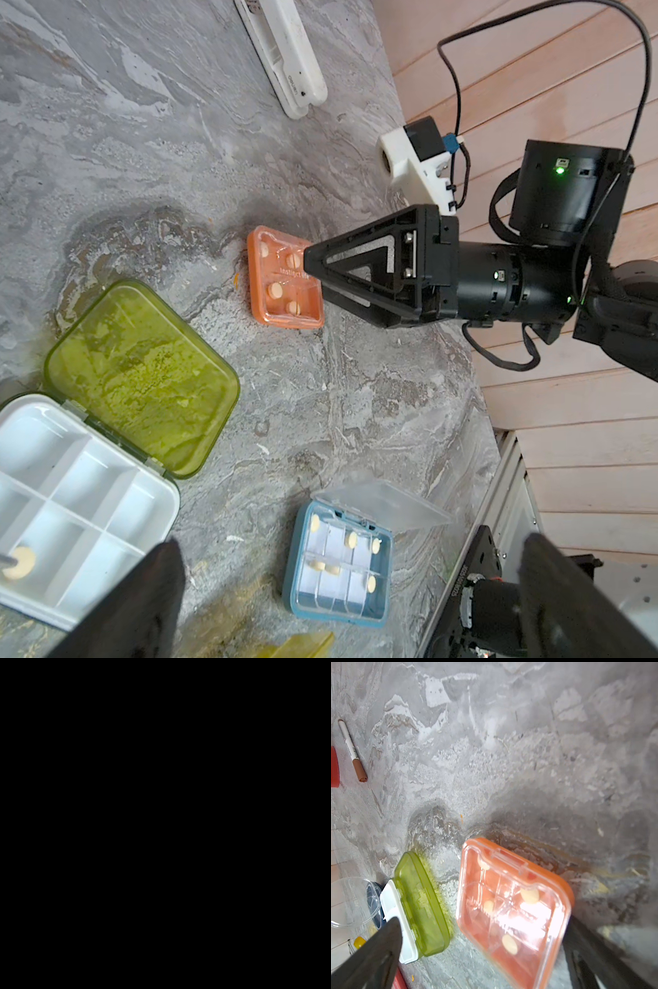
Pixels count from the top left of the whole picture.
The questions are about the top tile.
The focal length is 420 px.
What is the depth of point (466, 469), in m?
0.54
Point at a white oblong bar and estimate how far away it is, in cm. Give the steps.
Location: (281, 39)
Edge pixels: (256, 52), (305, 31)
Apparent span = √((305 - 256)² + (52 - 31)²) = 53 px
Real span ≈ 4.5 cm
Depth = focal length × real span / apparent span = 420 × 4.5 / 53 = 35.7 cm
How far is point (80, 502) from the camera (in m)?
0.19
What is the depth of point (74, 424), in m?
0.19
